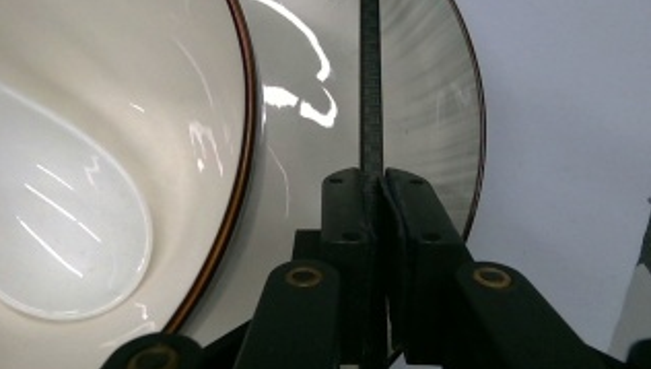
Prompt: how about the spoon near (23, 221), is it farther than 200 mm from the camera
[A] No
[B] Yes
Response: A

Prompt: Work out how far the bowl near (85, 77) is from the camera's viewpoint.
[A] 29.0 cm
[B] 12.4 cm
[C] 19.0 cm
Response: B

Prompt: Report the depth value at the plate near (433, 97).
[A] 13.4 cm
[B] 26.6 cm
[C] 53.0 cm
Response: A

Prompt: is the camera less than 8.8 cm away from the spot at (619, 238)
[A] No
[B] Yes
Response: A

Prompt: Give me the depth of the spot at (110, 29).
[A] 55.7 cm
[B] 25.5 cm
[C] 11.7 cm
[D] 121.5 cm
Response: C

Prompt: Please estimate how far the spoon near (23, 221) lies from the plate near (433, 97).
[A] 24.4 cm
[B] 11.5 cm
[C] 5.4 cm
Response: B

